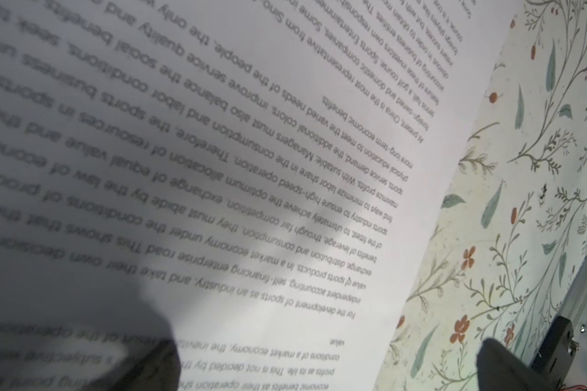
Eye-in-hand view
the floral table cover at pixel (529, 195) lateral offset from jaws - 15.0 centimetres right
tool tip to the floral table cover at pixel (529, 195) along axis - 13.1 centimetres
